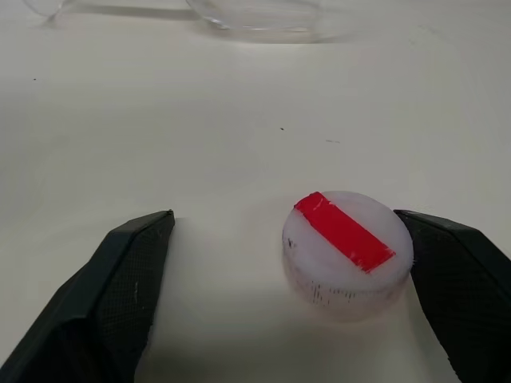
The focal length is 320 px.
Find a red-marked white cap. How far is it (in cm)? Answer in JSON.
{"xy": [348, 247], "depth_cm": 8.4}
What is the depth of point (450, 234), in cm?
7.3
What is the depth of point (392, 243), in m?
0.08
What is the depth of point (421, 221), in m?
0.08
